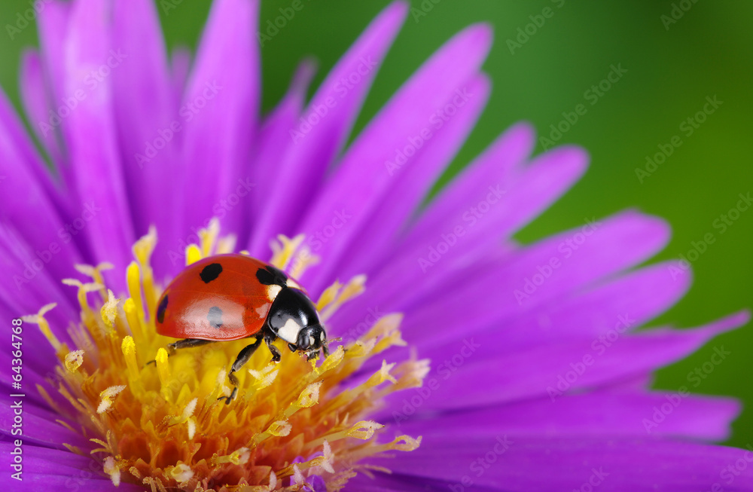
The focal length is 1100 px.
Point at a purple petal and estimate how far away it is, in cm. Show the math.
Pixel: (589, 417)
Edge pixels: (378, 420), (739, 411)
Apparent size = sqrt((739 - 378)^2 + (420 - 411)^2) = 361 px
Real size ≈ 1.4 cm
Distance = focal length * real size / apparent size = 1100 * 1.4 / 361 = 4.3 cm
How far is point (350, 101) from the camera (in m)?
0.047
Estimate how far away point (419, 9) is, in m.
0.057
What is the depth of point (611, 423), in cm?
4.2
